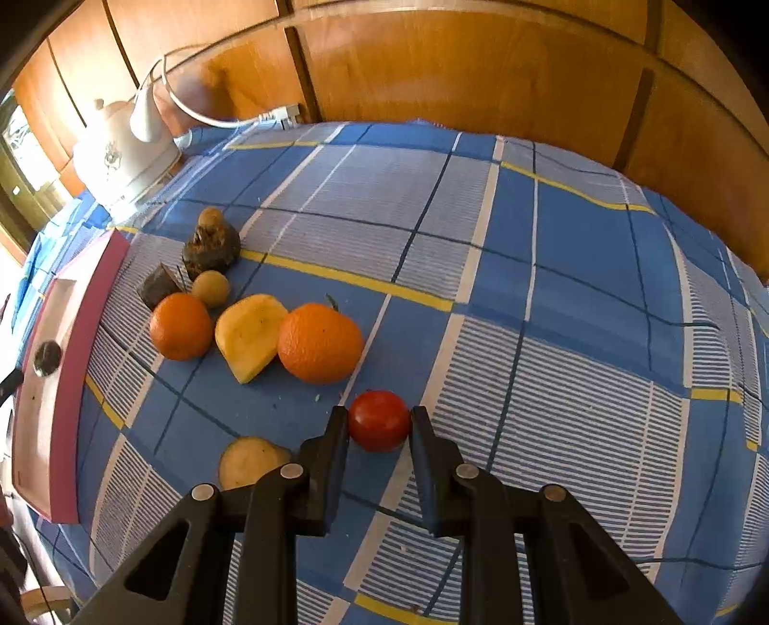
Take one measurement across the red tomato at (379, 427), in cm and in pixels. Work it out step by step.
True size ≈ 2.5 cm
Endpoints: (379, 390), (379, 451)
Size in pixels = 451 - 390 = 61 px
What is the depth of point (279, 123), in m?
0.307
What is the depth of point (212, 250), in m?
0.174
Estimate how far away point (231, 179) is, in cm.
24.9
